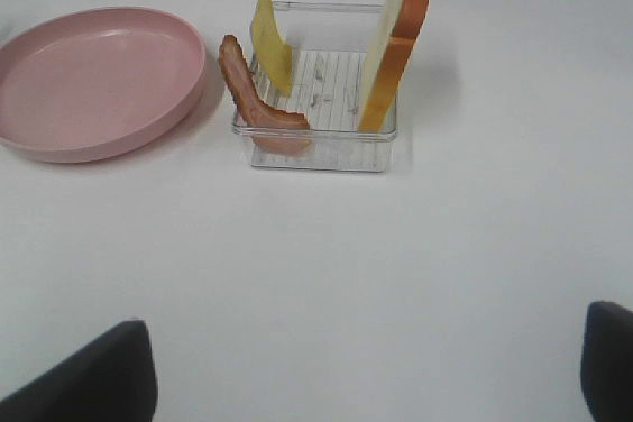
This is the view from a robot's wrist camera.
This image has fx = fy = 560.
My fingers reach the bread at (407, 0) once I move 4.3 cm to the right, 6.4 cm up and 34.0 cm forward.
